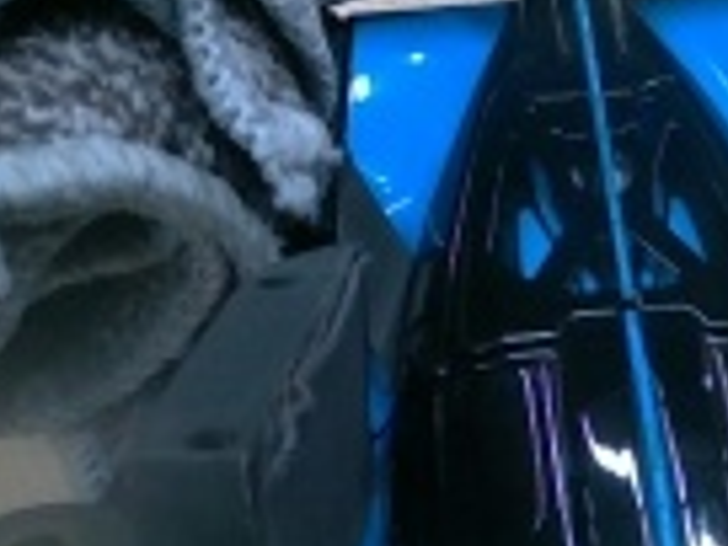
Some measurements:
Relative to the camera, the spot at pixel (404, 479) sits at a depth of 8.8 cm.
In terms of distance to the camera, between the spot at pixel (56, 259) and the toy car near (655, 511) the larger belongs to the spot at pixel (56, 259).
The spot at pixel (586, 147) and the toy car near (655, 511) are 3.6 cm apart.
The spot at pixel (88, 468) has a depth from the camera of 13.8 cm.
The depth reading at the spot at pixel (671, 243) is 9.0 cm.
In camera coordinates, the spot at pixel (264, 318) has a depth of 8.4 cm.
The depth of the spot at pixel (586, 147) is 9.9 cm.
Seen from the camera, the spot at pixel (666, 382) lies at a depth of 8.1 cm.
